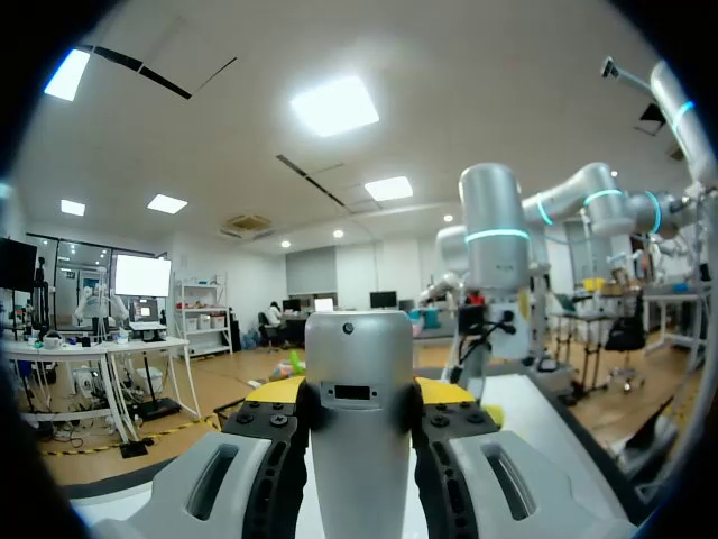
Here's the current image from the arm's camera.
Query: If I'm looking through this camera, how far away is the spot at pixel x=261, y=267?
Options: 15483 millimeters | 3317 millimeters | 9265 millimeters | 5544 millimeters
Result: 5544 millimeters
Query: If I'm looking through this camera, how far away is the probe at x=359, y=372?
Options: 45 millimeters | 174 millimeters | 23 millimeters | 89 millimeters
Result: 89 millimeters
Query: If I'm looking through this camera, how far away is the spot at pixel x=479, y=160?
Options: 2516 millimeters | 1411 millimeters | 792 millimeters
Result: 2516 millimeters
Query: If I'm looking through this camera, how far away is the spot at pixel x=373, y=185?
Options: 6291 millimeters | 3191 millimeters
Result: 3191 millimeters
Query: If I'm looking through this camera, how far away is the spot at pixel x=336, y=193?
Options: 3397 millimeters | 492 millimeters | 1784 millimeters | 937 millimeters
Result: 3397 millimeters
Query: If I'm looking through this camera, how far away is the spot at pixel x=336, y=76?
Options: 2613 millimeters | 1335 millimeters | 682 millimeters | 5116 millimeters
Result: 1335 millimeters
